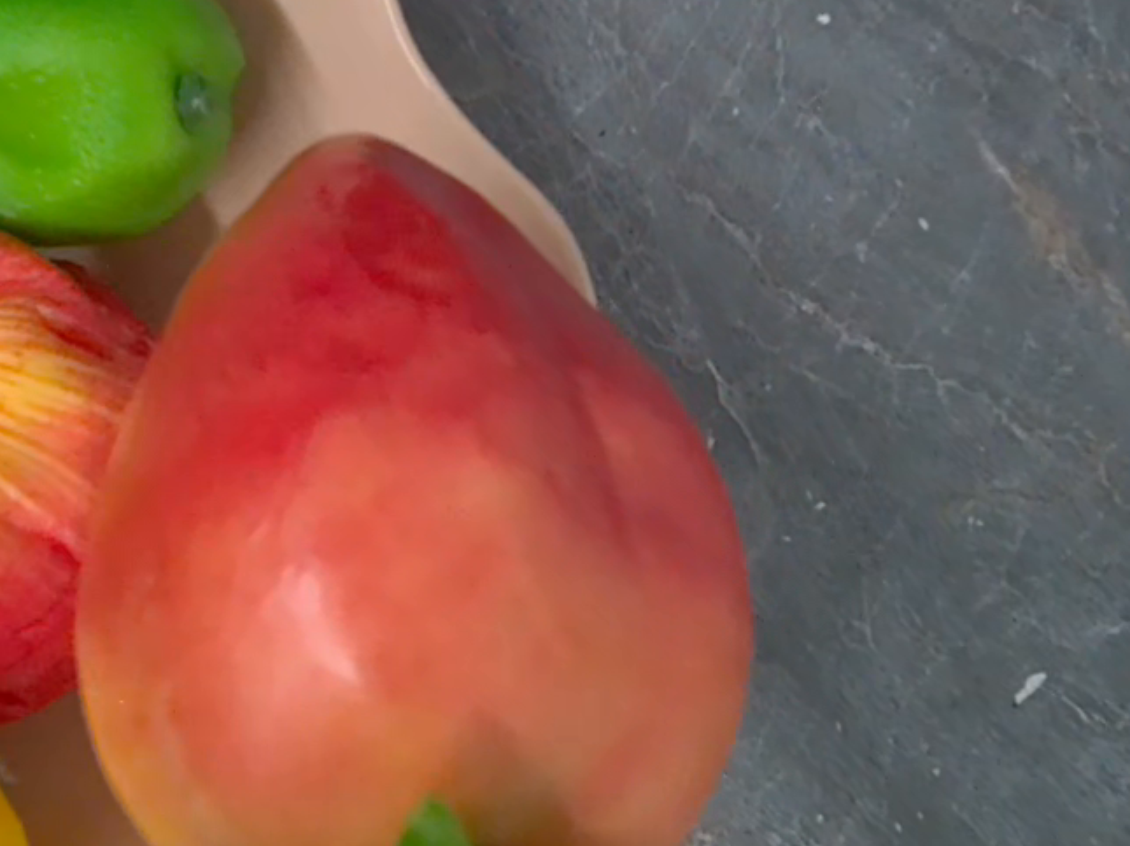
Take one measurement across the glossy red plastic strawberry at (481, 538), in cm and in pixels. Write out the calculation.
Physical span ≈ 5.4 cm
Endpoints: (95, 486), (748, 575)
Span in pixels = √((748 - 95)² + (575 - 486)²) = 659 px
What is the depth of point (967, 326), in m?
0.26
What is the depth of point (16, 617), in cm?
15.2
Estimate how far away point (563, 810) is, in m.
0.08
